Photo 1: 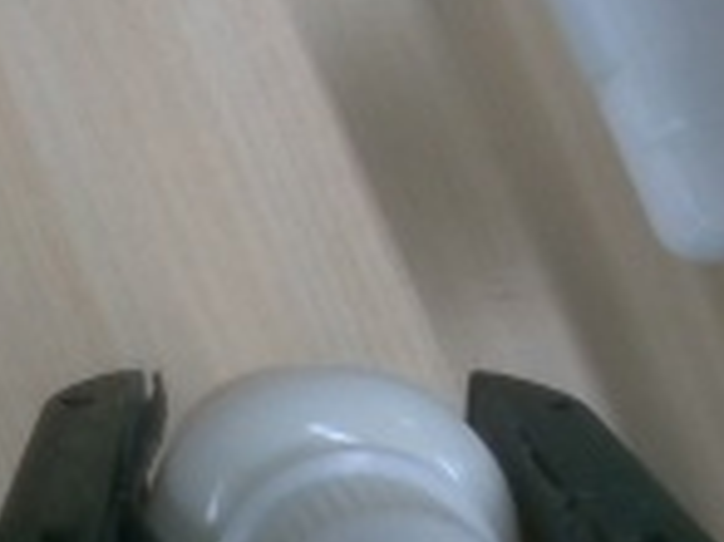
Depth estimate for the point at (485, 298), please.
~18.5 cm
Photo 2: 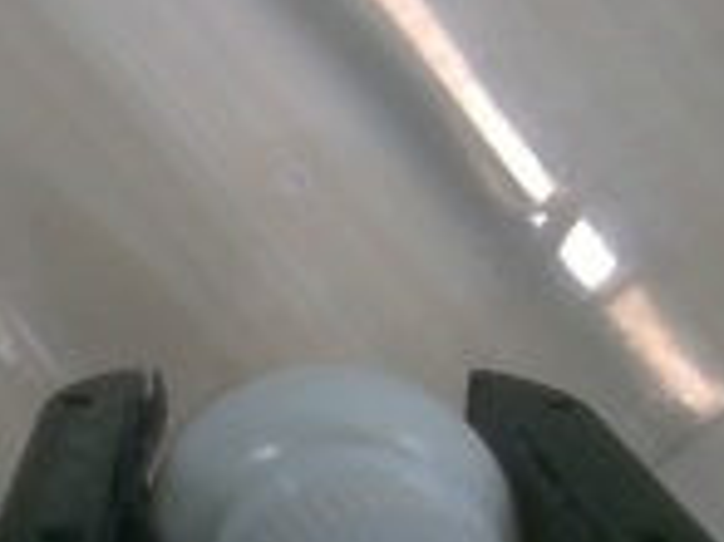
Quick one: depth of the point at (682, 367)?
~18.2 cm
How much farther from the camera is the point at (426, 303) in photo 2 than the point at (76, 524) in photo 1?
10.1 cm
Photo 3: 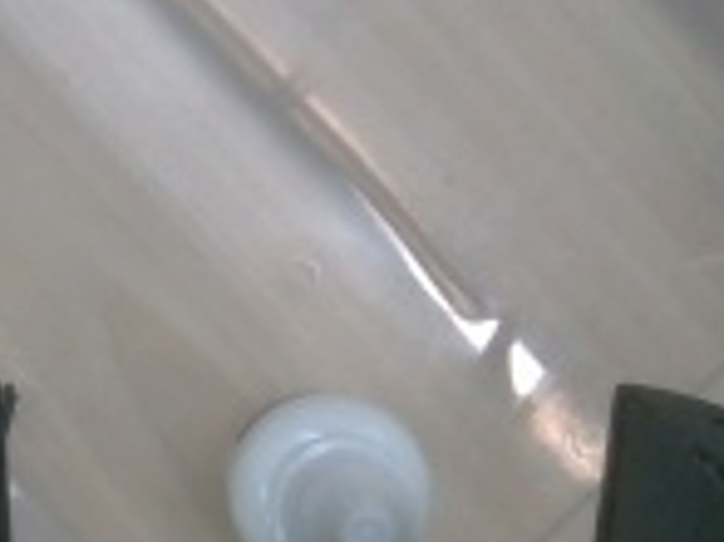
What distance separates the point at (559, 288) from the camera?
~22.7 cm
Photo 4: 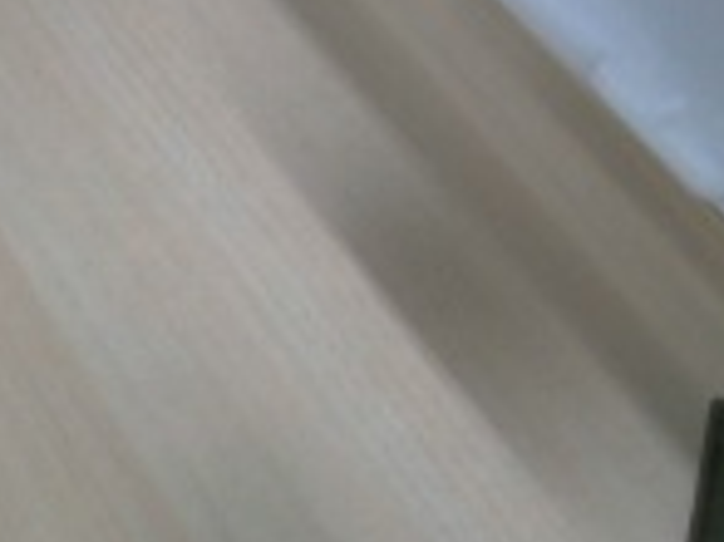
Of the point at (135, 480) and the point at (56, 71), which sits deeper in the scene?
the point at (56, 71)
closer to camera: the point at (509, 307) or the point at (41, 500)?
the point at (41, 500)
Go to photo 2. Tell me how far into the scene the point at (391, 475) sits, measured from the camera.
~7.9 cm
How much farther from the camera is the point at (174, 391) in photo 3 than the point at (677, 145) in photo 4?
7.9 cm
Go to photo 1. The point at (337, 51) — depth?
~18.4 cm
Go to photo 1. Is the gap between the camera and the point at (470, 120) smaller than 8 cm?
no
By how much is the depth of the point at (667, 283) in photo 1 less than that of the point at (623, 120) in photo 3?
4.1 cm
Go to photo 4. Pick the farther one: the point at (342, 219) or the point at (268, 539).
the point at (342, 219)
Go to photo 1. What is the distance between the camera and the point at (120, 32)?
~17.7 cm
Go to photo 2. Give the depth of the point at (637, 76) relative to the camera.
~17.6 cm
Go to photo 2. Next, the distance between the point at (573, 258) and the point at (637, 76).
~2.9 cm
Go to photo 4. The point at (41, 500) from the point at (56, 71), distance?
~8.0 cm
